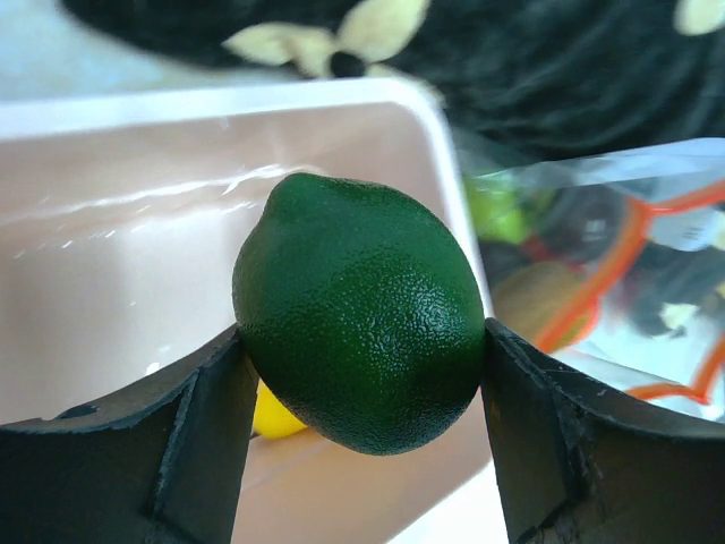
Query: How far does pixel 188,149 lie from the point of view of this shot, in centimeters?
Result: Roughly 20.0 centimeters from the viewpoint.
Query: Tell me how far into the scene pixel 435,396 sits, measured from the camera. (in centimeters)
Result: The camera is 10.8 centimeters from pixel 435,396.
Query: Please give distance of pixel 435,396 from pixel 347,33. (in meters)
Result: Around 0.249 meters, point to point.
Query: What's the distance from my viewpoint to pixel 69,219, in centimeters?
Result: Maybe 26.1 centimeters.
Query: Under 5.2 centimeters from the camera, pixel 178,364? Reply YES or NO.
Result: NO
